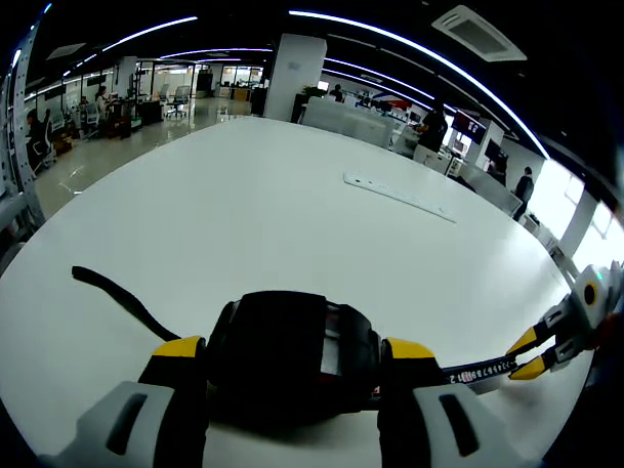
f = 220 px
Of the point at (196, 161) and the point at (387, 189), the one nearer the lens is the point at (196, 161).
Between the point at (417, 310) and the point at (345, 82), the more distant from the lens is the point at (345, 82).
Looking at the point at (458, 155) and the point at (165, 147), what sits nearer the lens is the point at (165, 147).
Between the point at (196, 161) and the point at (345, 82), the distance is 6352 mm.
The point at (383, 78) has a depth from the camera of 4732 mm.
